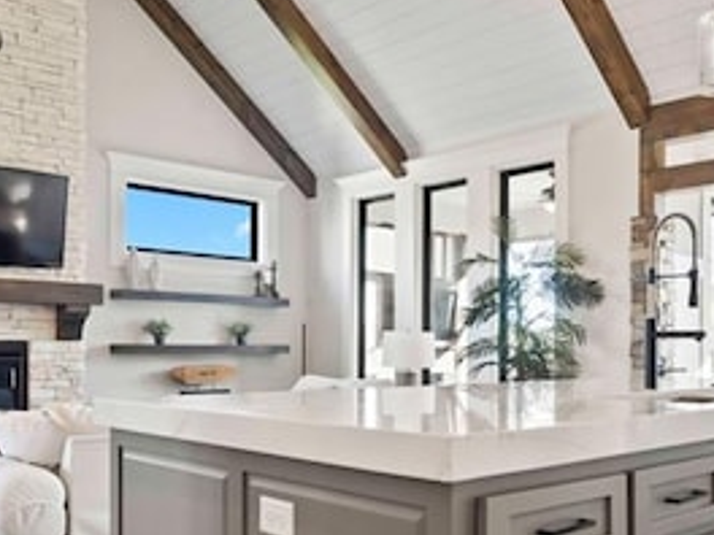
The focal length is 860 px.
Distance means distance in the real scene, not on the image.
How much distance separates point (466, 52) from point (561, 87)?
80 centimetres

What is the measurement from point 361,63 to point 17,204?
9.69ft

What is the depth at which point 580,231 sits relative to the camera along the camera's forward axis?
22.3 feet

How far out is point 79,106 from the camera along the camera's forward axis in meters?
7.44

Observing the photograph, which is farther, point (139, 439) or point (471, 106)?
point (471, 106)

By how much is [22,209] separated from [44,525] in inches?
159

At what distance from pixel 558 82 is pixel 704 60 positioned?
3.34m

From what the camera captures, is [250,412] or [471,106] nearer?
[250,412]

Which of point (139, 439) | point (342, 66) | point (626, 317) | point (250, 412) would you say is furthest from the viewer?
point (342, 66)

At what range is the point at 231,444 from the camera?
1.88 meters

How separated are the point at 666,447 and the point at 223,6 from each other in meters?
7.08

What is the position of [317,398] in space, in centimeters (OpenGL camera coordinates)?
(-9, -35, -230)

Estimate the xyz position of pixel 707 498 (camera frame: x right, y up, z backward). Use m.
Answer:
(0.83, -0.55, -1.92)

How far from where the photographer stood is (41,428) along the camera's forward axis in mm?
3727

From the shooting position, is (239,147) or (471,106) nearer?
(471,106)

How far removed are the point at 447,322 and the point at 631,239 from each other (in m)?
2.25

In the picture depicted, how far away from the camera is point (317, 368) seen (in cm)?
920

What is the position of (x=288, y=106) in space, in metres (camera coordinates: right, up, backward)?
(-0.63, 1.56, -8.75)

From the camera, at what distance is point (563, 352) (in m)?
6.50

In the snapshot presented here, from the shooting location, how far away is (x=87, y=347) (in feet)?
25.9

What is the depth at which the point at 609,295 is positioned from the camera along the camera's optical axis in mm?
6490

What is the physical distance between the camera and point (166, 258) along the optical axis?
843cm

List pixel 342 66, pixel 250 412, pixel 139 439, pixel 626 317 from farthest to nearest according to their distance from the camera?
pixel 342 66 → pixel 626 317 → pixel 139 439 → pixel 250 412
